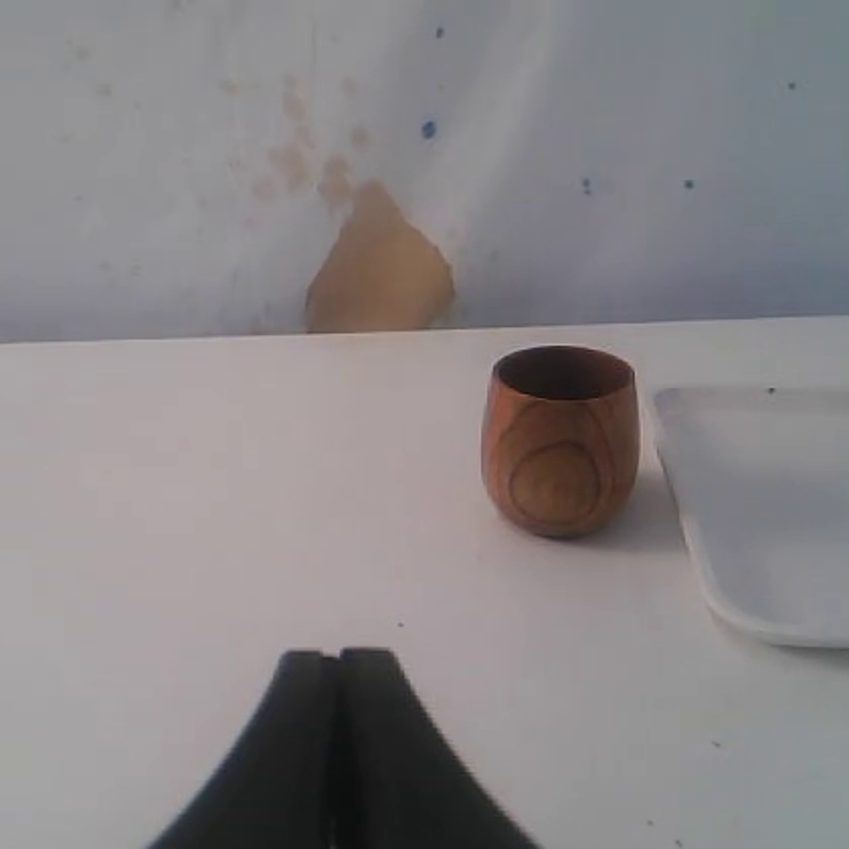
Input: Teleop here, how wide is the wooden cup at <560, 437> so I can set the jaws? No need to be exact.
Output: 7 cm.
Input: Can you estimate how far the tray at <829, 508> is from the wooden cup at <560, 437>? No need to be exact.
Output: 15 cm.
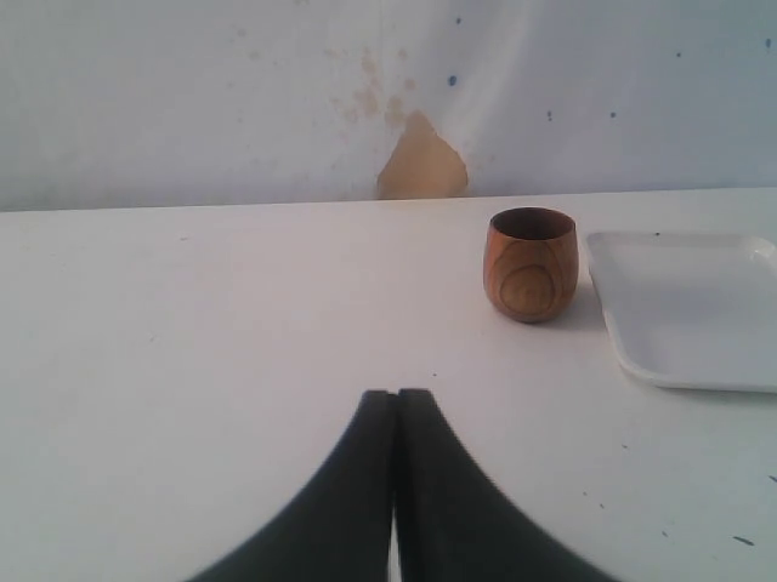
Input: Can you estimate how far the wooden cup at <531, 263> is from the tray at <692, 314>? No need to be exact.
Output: 14 cm.
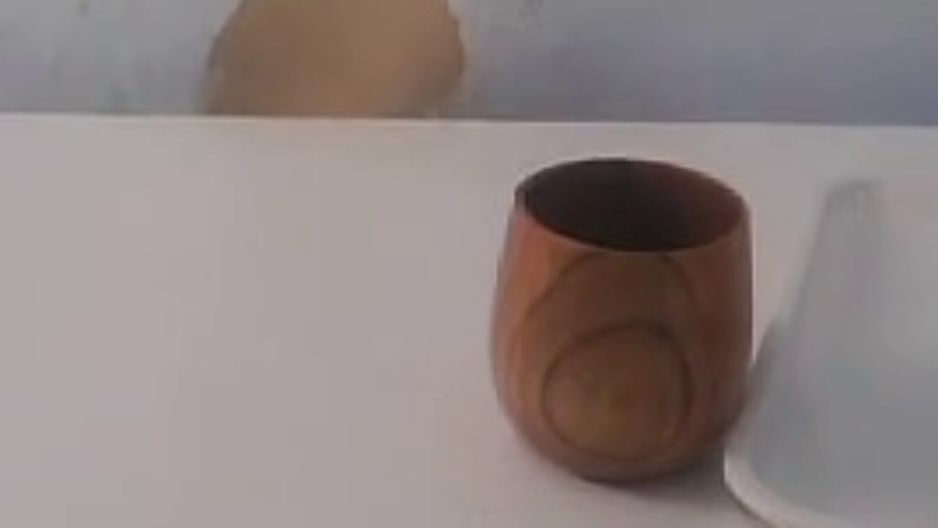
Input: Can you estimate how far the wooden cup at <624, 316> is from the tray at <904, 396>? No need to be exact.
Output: 11 cm.
